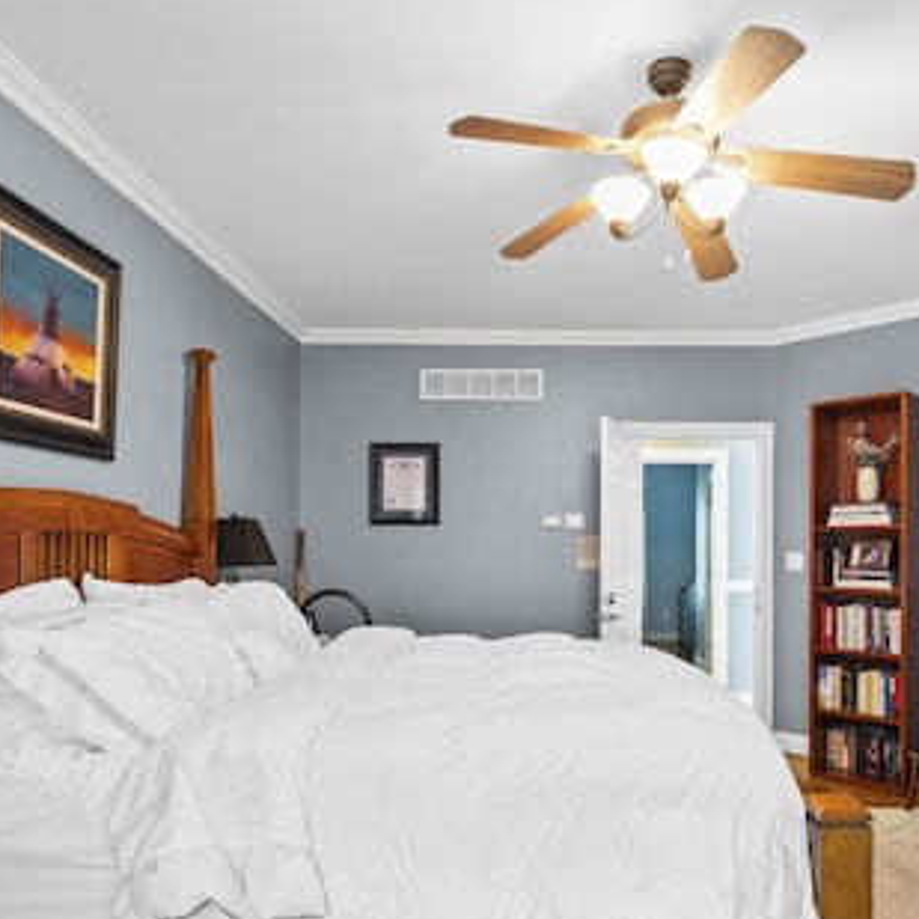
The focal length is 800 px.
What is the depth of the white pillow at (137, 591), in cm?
247.8
